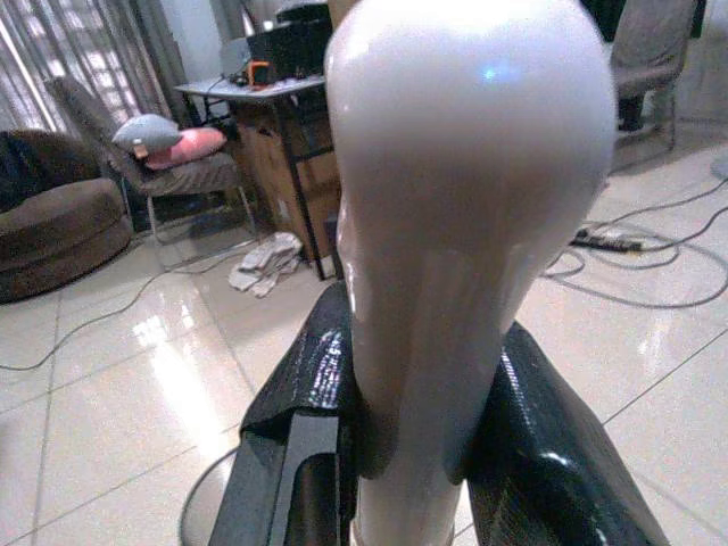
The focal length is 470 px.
Input: depth of pixel (40, 512)
Answer in cm.
Output: 98.8 centimeters or so.
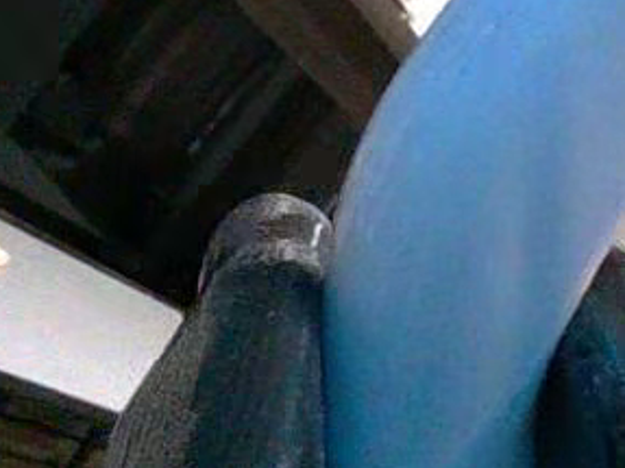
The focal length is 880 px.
Input: depth of pixel (393, 419)
Answer in cm.
Output: 7.2 centimeters or so.
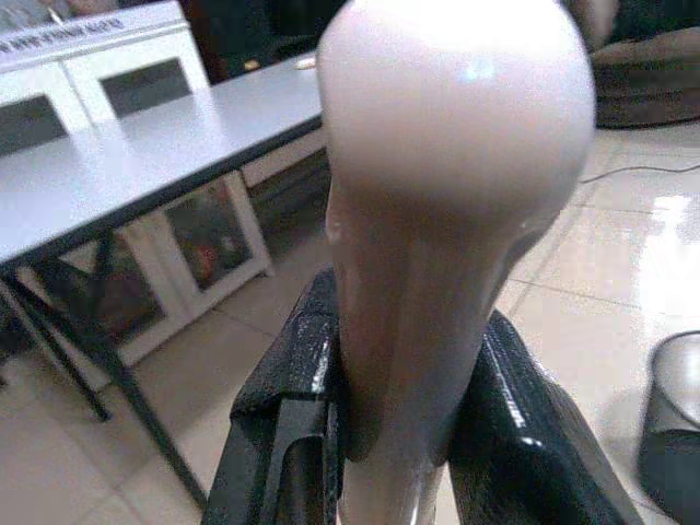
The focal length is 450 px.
Input: depth of pixel (326, 506)
Answer in cm.
Output: 6.3 centimeters or so.
